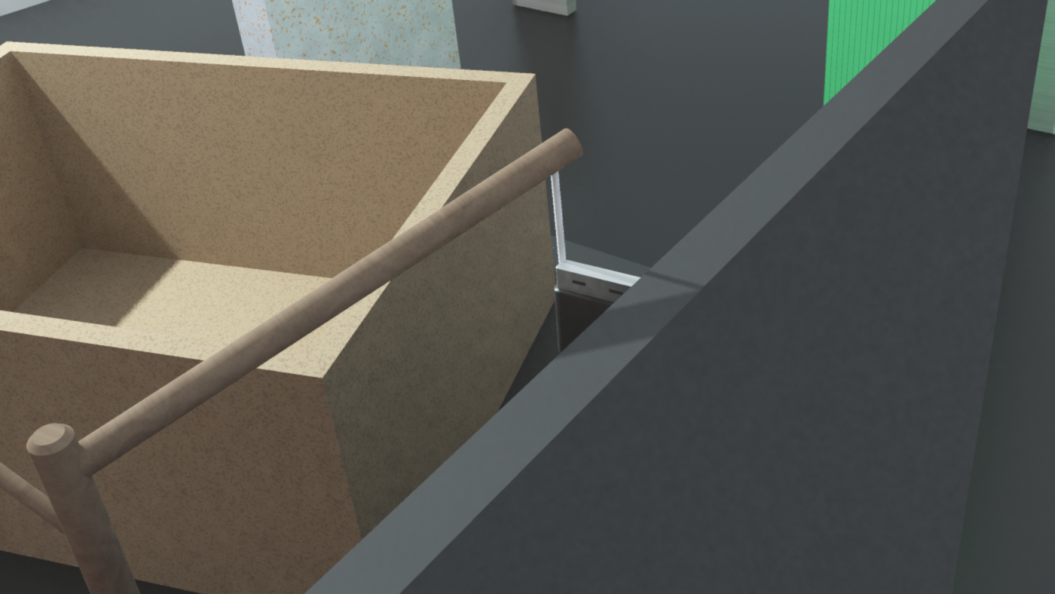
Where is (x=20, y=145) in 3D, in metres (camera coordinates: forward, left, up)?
(0.890, 0.366, 0.109)

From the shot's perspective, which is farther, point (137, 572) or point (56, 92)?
point (56, 92)

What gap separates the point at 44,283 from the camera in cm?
92.9

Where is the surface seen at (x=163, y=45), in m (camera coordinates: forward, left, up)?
(3.079, 0.910, 0.627)

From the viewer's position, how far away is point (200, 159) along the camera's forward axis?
34.35 inches

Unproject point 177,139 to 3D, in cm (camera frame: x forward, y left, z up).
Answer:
(86.8, 24.6, 11.1)

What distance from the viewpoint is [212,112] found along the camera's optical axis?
33.23 inches

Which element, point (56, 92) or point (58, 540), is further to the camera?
point (56, 92)

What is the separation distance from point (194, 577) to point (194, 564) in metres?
0.011

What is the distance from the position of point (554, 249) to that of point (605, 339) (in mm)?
541

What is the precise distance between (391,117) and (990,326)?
15.48 inches

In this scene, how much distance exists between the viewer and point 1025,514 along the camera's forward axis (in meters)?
1.575

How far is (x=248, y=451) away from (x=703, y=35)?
2.416m

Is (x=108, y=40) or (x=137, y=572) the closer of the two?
(x=137, y=572)

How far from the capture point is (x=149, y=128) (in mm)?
871

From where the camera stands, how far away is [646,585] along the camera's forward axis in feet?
1.381

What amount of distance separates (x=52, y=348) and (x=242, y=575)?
15.5cm

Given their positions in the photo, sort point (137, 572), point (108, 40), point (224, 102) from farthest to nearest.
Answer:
point (108, 40) → point (224, 102) → point (137, 572)

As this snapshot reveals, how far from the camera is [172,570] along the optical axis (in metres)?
0.663

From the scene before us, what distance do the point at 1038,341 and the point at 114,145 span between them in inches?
56.80

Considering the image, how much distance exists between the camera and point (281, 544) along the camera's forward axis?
618 mm

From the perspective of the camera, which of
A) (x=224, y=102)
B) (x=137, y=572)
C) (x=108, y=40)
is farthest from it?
(x=108, y=40)

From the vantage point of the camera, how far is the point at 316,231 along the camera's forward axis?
878 millimetres
